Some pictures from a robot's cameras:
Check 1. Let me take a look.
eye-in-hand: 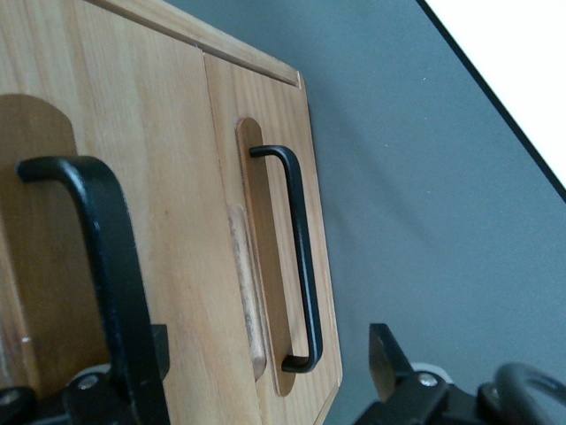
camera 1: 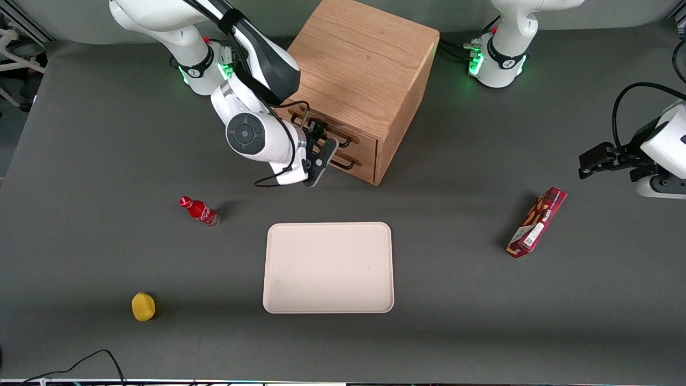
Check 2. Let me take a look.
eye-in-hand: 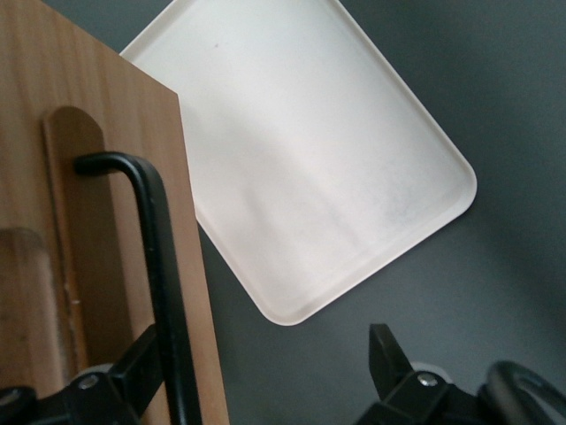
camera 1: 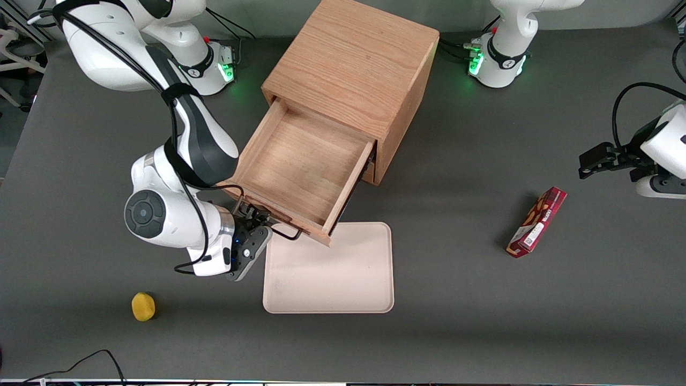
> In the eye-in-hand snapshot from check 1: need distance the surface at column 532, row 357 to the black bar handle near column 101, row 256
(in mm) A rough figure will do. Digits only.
368
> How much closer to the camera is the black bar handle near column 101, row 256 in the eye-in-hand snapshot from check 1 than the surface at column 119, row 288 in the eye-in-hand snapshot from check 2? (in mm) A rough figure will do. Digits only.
54
